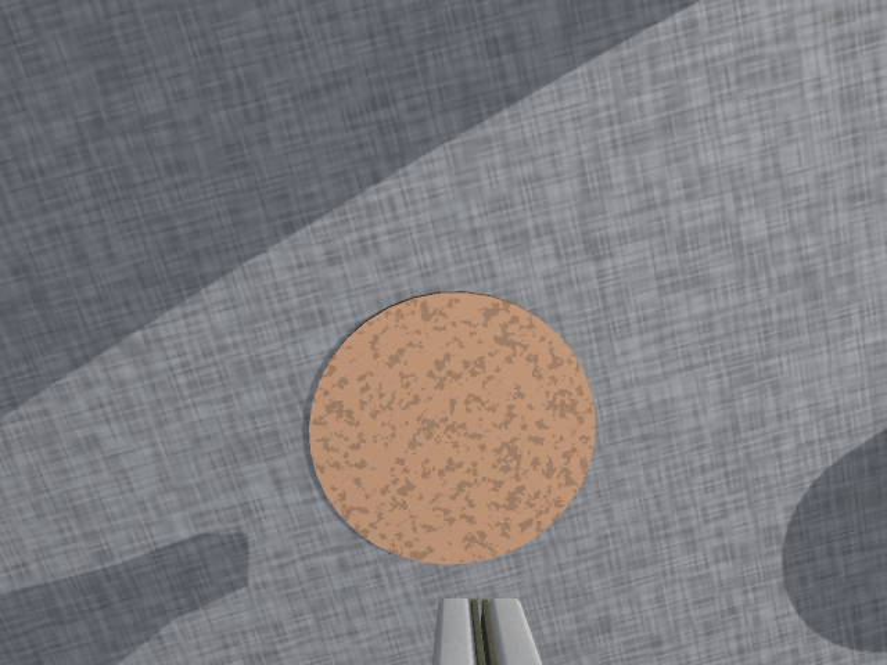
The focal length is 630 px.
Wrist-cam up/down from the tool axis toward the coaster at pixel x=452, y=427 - up
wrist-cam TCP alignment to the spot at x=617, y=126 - 5.1 cm to the right, 11.6 cm up
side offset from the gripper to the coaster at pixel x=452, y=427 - 0.2 cm to the left
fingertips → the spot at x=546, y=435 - 10.2 cm
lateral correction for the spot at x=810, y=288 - right
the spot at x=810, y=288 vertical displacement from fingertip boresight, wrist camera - 6.2 cm up
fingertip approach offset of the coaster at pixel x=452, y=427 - 9.5 cm
